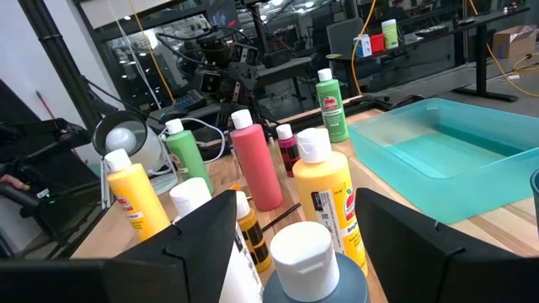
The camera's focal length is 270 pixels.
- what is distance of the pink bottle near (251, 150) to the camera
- 40.3 cm
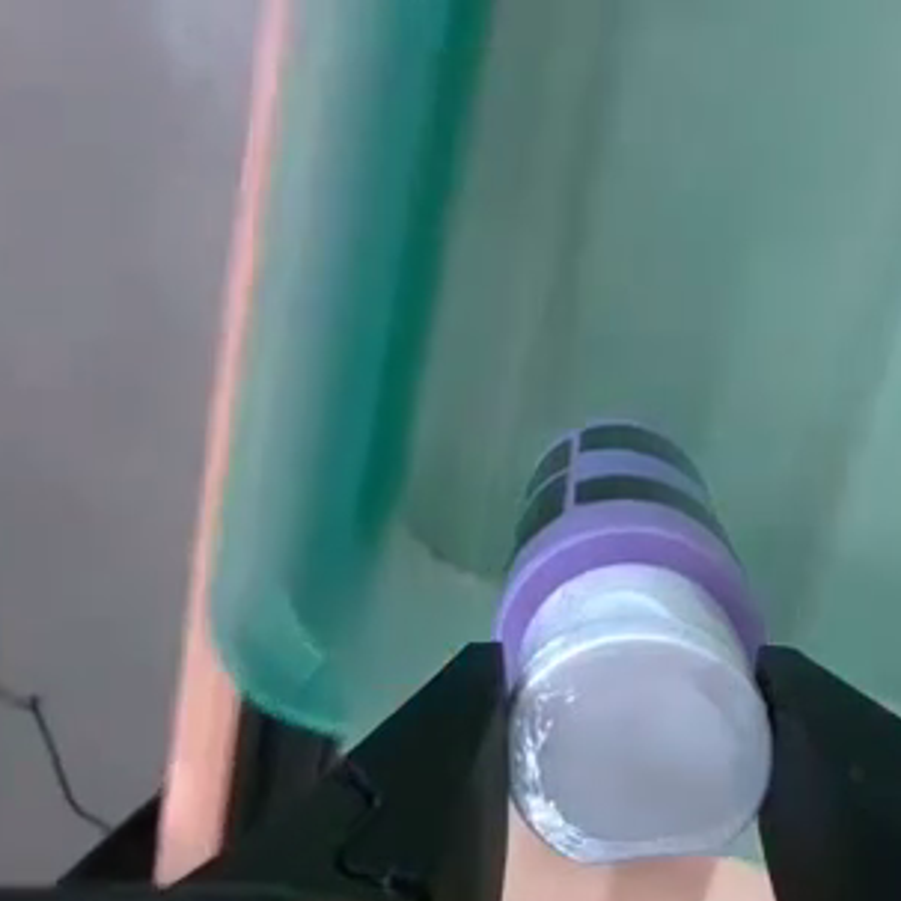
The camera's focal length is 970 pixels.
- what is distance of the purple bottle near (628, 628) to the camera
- 9.0 cm
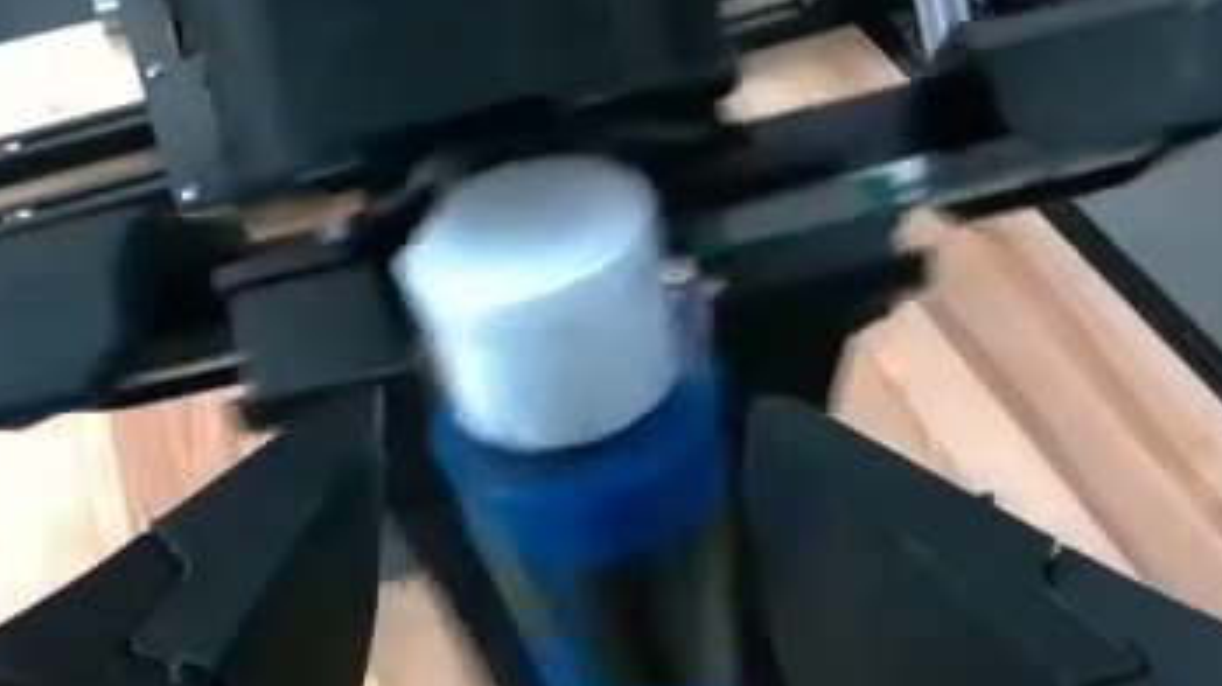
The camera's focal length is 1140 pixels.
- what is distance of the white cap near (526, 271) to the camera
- 11.3 cm
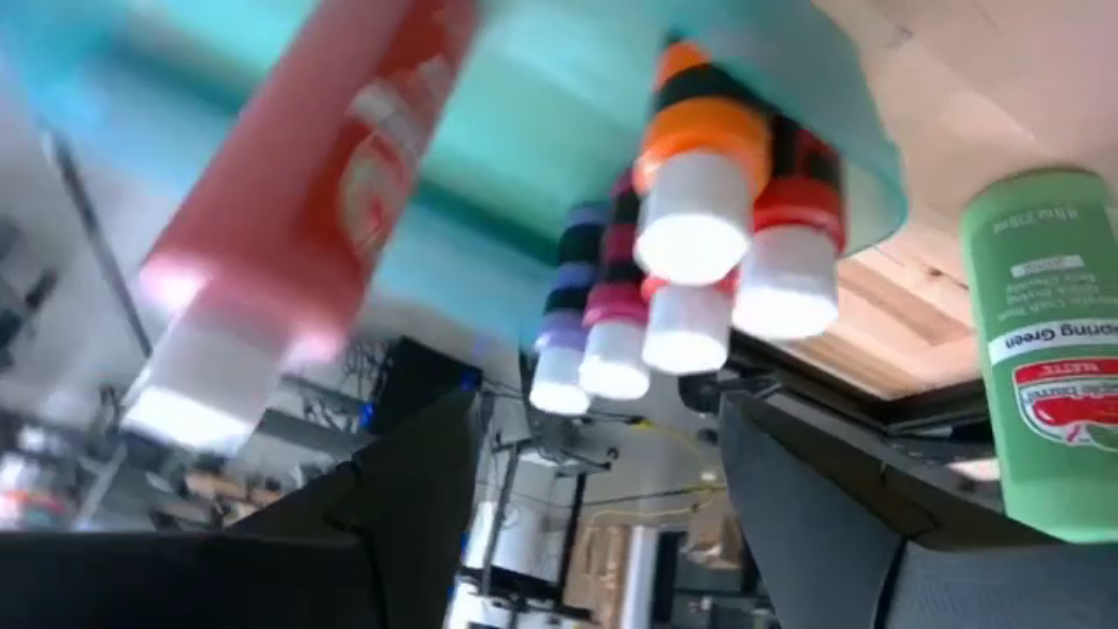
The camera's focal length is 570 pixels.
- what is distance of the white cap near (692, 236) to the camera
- 14.1 cm
